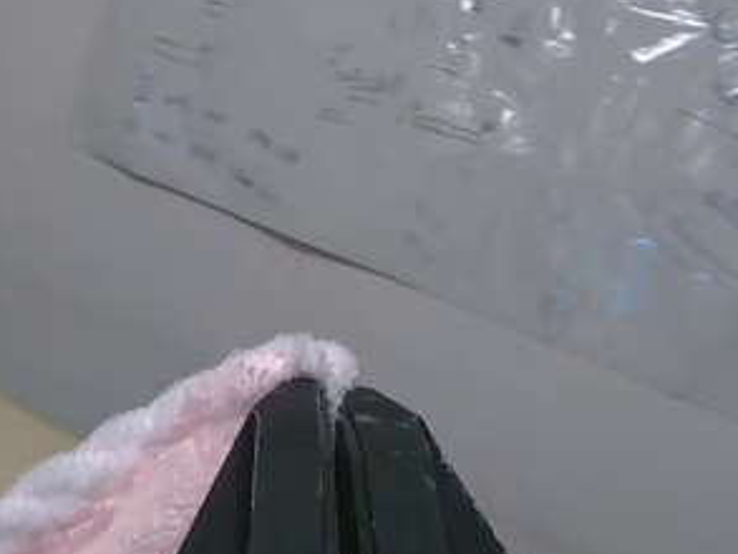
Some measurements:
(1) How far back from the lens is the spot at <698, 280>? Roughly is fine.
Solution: Roughly 125 cm
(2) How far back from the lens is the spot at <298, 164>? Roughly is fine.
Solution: Roughly 139 cm
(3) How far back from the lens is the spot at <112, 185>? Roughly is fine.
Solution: Roughly 148 cm
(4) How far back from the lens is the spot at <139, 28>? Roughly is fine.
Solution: Roughly 146 cm
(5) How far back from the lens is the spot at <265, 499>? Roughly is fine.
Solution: Roughly 10 cm
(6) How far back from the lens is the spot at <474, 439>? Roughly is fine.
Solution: Roughly 133 cm
